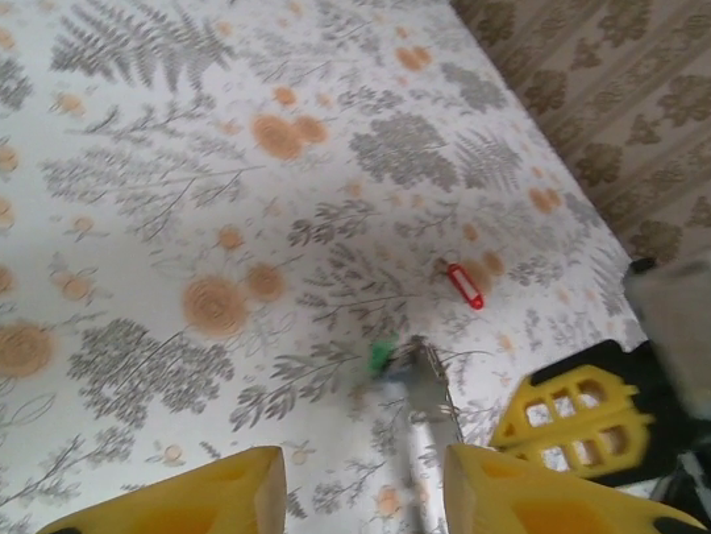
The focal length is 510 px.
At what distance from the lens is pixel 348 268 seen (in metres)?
0.40

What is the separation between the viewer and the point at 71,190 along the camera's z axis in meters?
0.30

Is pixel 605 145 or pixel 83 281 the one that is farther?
pixel 605 145

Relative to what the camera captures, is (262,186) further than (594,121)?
No

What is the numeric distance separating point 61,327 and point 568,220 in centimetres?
59.0

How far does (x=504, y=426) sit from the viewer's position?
21.3 centimetres

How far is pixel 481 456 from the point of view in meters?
0.08

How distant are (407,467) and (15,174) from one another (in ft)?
0.97

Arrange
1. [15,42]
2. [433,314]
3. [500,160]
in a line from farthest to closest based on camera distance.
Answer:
[500,160], [433,314], [15,42]

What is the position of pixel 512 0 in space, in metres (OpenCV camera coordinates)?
(0.247, -0.417, 0.809)

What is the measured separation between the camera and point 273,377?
31.5cm

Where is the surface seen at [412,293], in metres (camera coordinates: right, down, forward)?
(0.047, 0.022, 0.425)

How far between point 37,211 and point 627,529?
0.32 metres

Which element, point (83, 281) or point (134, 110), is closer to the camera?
point (83, 281)

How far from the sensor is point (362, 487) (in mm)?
311

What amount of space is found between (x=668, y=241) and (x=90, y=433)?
761 mm

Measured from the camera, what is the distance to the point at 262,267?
35.3 cm

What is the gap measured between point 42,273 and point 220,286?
0.10m

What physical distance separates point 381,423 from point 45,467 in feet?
0.64

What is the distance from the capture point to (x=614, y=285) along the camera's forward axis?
0.65 m

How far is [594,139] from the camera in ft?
2.53

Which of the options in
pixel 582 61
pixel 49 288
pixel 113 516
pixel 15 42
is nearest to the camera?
pixel 113 516

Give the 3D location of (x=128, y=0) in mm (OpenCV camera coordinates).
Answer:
(-181, -212, 411)
